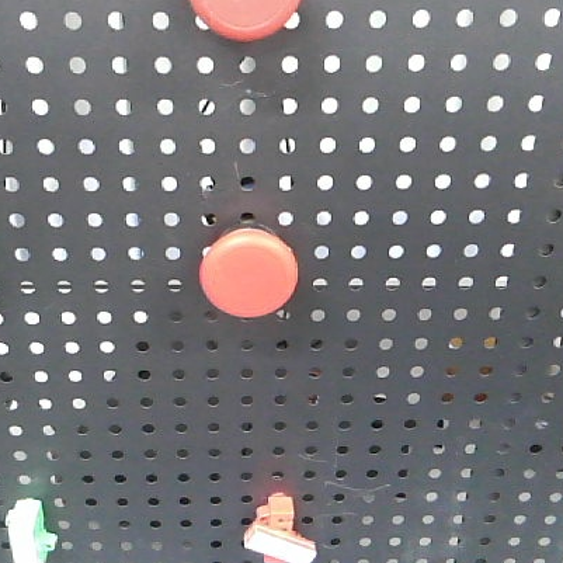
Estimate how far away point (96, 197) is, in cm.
28.1
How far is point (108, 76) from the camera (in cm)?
25.9
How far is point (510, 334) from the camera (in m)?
0.32
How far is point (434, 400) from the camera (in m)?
0.33
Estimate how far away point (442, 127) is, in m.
0.27
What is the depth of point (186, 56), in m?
0.26
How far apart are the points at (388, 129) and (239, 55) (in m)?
0.07
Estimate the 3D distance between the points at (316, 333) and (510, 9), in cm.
15.2
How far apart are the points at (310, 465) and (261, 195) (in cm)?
14.7
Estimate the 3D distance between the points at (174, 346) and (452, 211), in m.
0.14
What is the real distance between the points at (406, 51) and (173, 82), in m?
0.09
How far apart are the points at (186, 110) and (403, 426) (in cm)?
18.6
